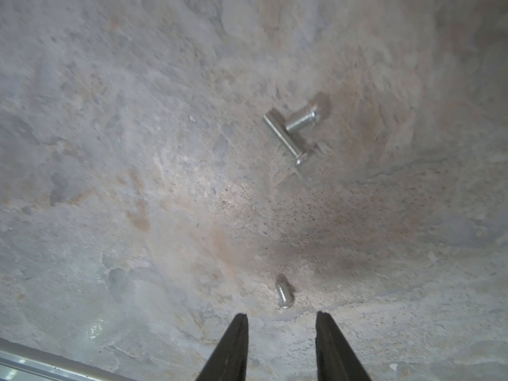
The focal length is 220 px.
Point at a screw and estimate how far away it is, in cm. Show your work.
Pixel: (272, 118)
Edge pixels: (268, 111), (304, 160)
Span in the image = sqrt((304 - 268)^2 + (160 - 111)^2) = 61 px
Physical span: about 2.3 cm
Depth = focal length * physical span / span in the image = 220 * 2.3 / 61 = 8.3 cm
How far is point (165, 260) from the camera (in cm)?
11.8
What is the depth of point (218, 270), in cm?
11.8
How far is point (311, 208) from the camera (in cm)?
9.9
